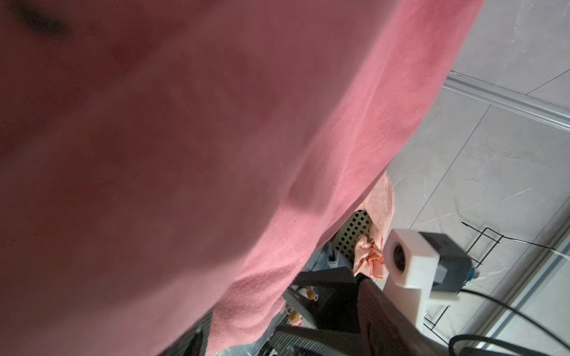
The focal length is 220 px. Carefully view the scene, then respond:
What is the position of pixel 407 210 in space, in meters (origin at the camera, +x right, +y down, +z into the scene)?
(0.407, 0.101, 0.725)

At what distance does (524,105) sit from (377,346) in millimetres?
807

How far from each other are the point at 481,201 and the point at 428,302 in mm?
671

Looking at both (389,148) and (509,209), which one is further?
(509,209)

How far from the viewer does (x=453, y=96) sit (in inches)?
25.73

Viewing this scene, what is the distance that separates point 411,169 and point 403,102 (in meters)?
0.679

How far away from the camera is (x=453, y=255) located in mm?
144

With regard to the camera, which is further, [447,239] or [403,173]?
[403,173]

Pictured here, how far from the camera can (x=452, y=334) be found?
0.673m

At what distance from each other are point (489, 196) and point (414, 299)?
0.680m

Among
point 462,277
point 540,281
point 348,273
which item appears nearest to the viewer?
point 462,277

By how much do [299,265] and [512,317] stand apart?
0.814 meters

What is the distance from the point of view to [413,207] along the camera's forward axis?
71.6 centimetres

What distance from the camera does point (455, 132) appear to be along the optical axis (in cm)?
65.5

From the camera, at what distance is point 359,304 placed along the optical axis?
0.092 metres

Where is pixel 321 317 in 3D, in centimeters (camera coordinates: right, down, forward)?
(3.6, 12.7, 21.5)

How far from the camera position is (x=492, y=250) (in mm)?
625

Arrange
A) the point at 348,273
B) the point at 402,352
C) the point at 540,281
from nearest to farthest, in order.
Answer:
the point at 402,352
the point at 348,273
the point at 540,281

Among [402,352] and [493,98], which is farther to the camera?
[493,98]

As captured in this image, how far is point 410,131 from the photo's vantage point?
15.0 centimetres

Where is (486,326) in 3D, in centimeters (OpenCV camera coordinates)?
(57.7, 39.9, 63.4)

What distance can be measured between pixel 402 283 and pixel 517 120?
73.5 cm

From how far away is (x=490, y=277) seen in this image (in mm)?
628
